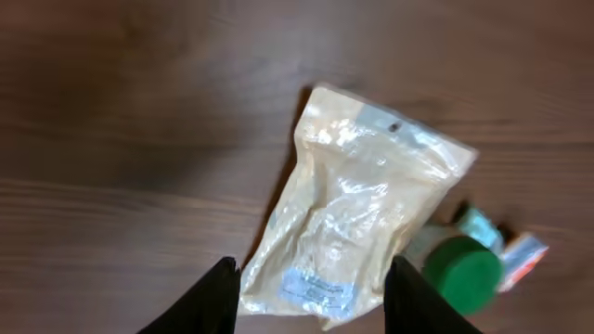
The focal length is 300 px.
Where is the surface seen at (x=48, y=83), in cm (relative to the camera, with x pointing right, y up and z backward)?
(-17.4, 5.9, -20.8)

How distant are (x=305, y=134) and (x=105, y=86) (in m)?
0.154

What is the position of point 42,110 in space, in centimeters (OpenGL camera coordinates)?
(-18.2, 4.1, -21.1)

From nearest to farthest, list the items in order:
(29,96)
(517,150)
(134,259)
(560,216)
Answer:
(29,96), (134,259), (517,150), (560,216)

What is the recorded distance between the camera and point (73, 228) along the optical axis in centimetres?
24.1

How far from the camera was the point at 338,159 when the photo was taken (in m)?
0.261

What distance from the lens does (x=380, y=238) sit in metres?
0.292

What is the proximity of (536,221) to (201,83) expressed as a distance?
1.411ft

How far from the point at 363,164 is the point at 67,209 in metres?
0.244

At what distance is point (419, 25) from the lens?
26.4cm

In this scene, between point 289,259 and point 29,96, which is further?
point 289,259

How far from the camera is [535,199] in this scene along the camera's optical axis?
0.369 metres

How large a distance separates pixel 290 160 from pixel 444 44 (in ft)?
0.582

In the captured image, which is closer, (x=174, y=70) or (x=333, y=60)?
(x=174, y=70)

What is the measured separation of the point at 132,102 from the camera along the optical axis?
225mm

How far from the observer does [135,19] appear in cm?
20.9

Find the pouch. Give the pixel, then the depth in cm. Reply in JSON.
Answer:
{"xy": [358, 209], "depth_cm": 27.1}

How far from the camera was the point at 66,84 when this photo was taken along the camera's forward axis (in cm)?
21.0
